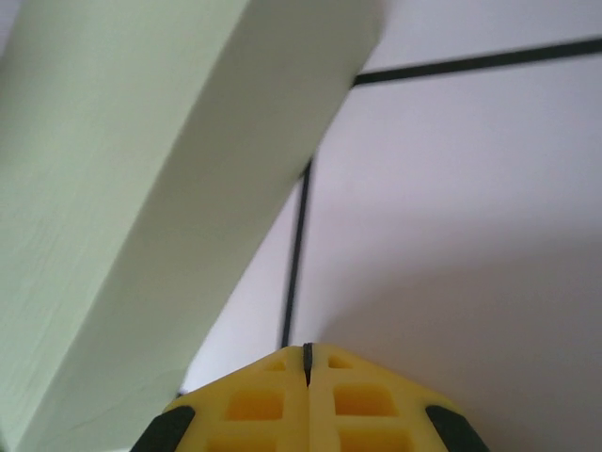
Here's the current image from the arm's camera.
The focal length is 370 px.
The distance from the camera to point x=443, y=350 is 8.2 cm.
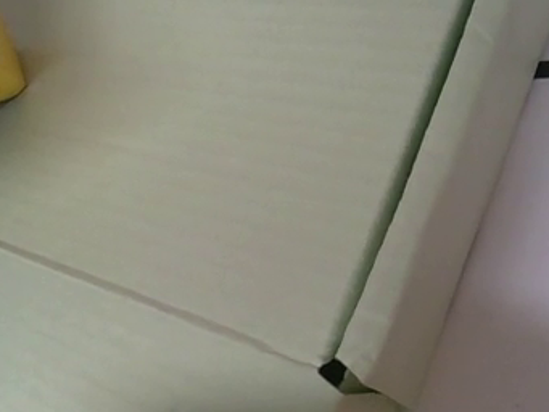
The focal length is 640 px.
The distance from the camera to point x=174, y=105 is 11.4 cm.
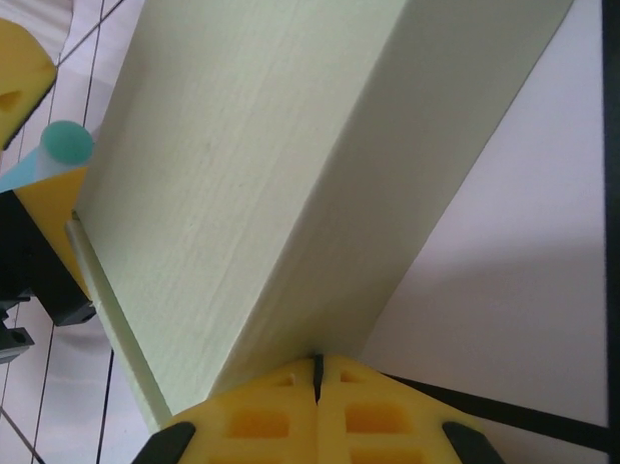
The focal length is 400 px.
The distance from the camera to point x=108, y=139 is 13.3 cm.
